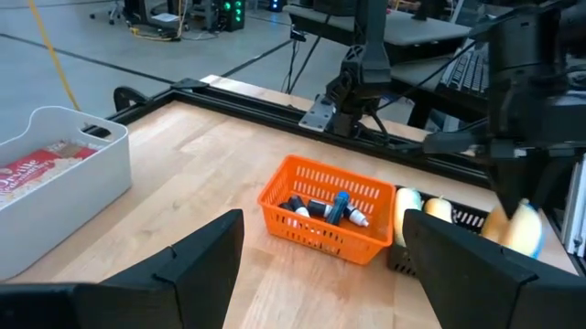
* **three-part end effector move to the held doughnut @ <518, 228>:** 21.4 centimetres right; 10.3 centimetres down; 16.1 centimetres forward
